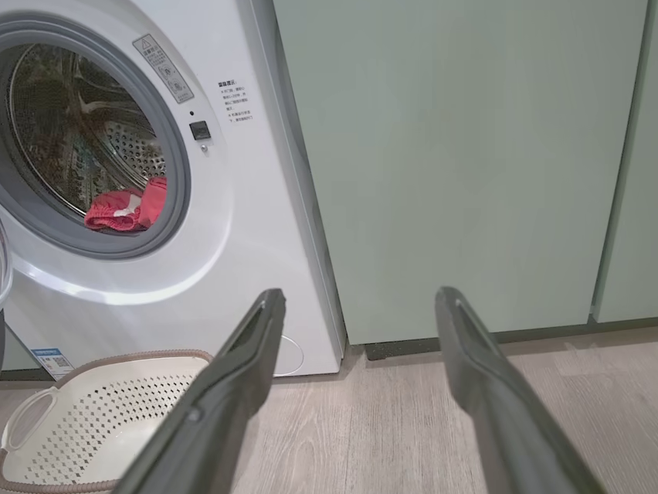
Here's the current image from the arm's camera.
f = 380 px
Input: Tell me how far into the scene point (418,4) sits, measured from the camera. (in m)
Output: ~0.437 m
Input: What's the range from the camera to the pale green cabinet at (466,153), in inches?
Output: ~20.2 in
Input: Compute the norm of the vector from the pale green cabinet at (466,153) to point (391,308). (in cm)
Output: ~28.8 cm
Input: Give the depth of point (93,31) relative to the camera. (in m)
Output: ~0.500 m
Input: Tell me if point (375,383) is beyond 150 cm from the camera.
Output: no
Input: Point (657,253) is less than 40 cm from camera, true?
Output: no
